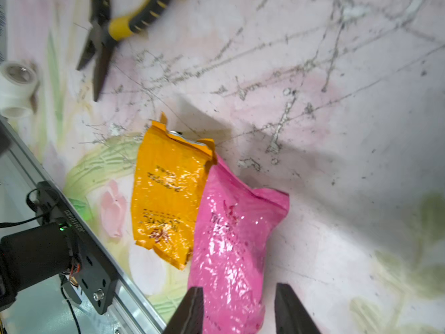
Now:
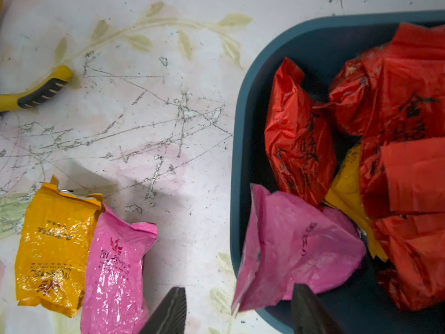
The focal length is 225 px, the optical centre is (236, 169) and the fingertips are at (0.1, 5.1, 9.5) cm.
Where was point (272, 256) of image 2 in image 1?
out of view
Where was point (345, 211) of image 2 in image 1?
out of view
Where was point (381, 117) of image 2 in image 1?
out of view
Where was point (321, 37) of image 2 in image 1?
out of view
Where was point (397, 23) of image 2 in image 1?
out of view
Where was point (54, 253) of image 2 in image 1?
[164, 203]
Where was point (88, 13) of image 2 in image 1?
out of view
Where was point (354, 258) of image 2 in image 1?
out of view
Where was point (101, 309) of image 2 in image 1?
[209, 282]
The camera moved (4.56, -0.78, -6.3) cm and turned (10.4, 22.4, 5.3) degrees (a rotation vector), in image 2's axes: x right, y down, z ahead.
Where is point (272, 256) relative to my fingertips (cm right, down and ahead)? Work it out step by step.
In image 1: out of view, so can't triangulate
Estimated depth: about 10.3 cm
Right of the camera: about 1.6 cm
Down from the camera: about 3.7 cm
Offset = (right, down, depth) - fingertips = (1.6, 3.7, 10.3) - (0.1, 5.1, 9.5) = (1.5, -1.4, 0.8) cm
Is that point where the fingertips would close? maybe
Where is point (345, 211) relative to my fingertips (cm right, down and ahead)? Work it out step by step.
In image 1: out of view, so can't triangulate
Estimated depth: about 14.9 cm
Right of the camera: about 7.2 cm
Down from the camera: about 2.6 cm
Offset = (right, down, depth) - fingertips = (7.2, 2.6, 14.9) - (0.1, 5.1, 9.5) = (7.1, -2.5, 5.4) cm
Is that point where the fingertips would close? no
